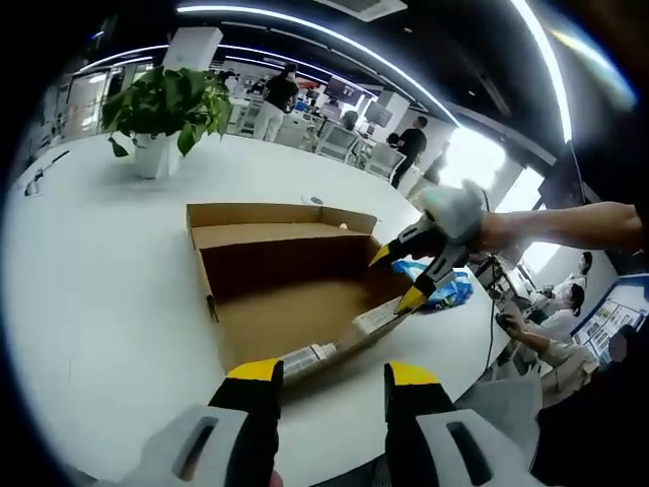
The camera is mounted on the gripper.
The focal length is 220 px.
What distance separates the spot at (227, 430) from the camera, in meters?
0.041m, roughly.
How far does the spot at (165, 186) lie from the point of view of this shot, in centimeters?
Estimated at 36.5cm.
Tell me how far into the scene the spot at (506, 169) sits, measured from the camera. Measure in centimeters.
Its depth is about 300.9cm.
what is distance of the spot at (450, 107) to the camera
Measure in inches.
It's roughly 124.6in from the lens.
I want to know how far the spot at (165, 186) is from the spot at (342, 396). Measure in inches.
Roughly 22.0in.
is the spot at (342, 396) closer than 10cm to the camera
no
